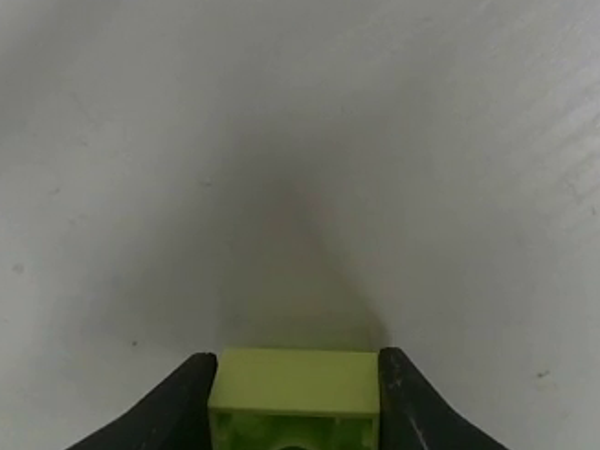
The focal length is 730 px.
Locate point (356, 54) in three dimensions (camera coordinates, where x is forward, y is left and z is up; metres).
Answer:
(0.124, -0.010, 0.029)

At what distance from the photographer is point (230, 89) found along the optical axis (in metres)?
0.13

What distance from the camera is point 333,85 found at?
12.7 centimetres

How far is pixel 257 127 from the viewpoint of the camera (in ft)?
0.43

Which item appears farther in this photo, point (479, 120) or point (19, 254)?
point (19, 254)

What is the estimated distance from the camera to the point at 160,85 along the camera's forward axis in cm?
13.1

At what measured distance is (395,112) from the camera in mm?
128

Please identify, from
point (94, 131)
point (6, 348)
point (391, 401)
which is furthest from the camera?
point (6, 348)

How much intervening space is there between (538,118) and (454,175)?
1.7 centimetres

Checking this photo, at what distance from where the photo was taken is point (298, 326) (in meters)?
0.15

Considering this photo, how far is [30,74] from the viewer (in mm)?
134

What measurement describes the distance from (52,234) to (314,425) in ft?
0.21

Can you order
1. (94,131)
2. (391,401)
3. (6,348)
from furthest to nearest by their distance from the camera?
(6,348) > (94,131) > (391,401)

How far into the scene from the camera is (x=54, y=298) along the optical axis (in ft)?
0.51

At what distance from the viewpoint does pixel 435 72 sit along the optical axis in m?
0.12

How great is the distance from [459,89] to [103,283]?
3.22 inches

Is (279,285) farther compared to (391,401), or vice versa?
(279,285)

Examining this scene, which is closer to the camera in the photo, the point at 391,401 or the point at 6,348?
the point at 391,401

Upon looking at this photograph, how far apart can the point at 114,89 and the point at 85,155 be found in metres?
0.01

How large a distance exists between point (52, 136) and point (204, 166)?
0.03 metres

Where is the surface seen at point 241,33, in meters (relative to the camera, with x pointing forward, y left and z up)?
(0.125, 0.010, 0.032)

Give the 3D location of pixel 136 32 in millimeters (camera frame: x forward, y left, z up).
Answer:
(128, 28, 33)
